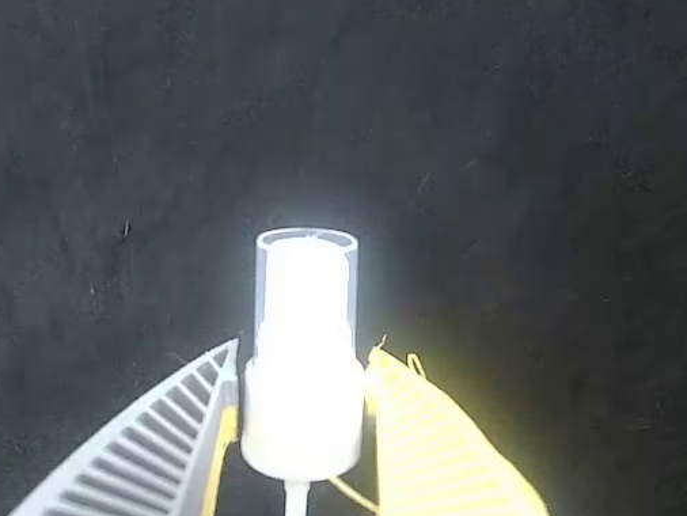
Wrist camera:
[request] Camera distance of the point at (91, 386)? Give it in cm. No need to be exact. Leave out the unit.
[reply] 18
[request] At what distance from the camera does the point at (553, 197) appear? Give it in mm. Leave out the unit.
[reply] 174
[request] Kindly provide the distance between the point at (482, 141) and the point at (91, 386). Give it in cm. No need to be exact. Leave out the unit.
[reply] 13
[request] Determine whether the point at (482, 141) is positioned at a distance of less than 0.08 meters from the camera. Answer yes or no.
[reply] No
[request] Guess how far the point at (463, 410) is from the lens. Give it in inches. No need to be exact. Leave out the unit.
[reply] 7
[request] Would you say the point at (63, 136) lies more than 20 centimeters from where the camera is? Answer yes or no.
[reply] No
